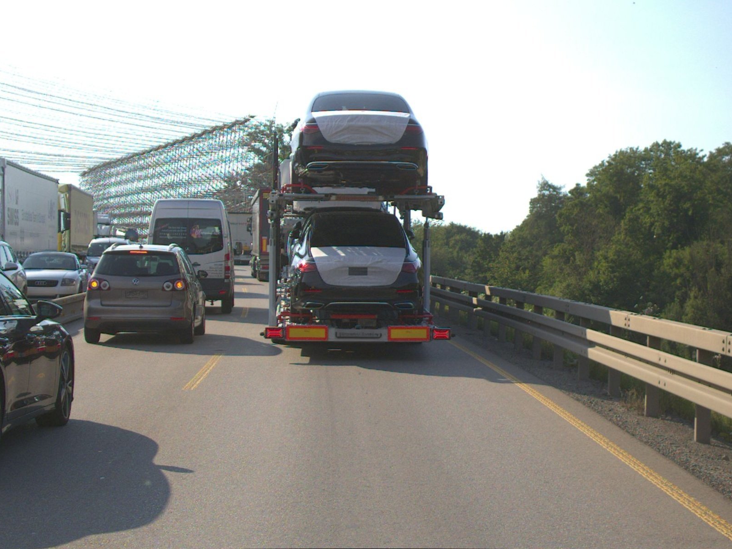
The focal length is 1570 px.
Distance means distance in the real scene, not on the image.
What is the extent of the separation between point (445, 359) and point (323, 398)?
17.9 feet

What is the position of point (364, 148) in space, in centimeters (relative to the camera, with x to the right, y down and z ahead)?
(-2, -163, 2037)

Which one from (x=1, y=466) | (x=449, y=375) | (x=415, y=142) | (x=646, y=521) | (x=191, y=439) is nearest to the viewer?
(x=646, y=521)

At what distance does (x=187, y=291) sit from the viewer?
24.3 m

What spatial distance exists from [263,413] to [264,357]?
693cm

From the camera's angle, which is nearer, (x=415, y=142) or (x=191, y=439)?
(x=191, y=439)

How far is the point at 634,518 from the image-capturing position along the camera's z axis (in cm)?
903

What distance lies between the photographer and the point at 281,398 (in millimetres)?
16050

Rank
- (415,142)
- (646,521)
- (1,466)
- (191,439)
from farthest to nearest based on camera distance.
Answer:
(415,142), (191,439), (1,466), (646,521)

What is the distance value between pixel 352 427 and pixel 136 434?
1888 millimetres

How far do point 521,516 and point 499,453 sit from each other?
9.53 ft

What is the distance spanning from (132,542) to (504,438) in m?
5.28

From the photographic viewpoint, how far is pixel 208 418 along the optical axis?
1409 cm

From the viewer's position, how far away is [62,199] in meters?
56.3

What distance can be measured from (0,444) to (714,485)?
15.6ft

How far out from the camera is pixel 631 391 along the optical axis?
670 inches

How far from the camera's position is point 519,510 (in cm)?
930

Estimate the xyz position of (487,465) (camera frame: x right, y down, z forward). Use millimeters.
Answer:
(868, 1362, 11266)

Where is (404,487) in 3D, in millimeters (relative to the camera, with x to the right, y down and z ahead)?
(246, 1366, 10133)

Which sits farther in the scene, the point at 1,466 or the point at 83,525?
the point at 1,466

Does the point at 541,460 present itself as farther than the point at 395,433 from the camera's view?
No

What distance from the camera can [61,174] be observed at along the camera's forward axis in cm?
5621

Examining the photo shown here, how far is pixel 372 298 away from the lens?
73.7ft
